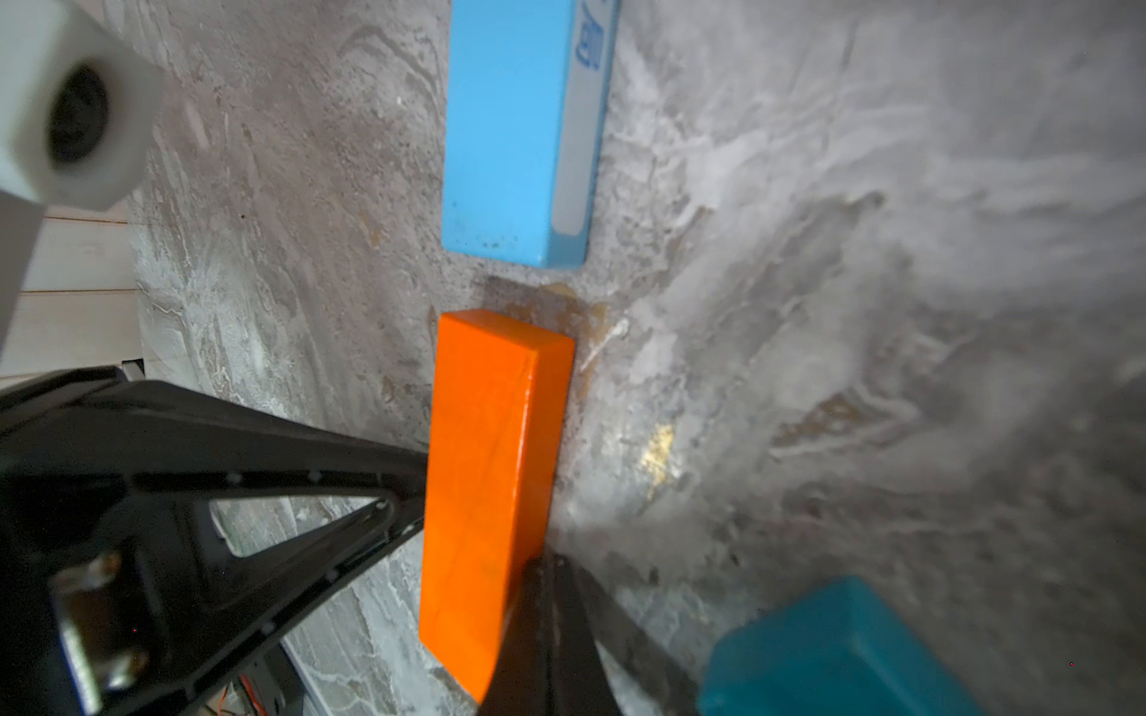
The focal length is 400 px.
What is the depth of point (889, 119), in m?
0.052
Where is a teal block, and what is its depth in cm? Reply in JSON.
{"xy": [829, 657], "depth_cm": 5.2}
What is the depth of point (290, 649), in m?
0.221
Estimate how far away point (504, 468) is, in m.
0.081
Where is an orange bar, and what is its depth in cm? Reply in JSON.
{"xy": [503, 369], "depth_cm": 7.8}
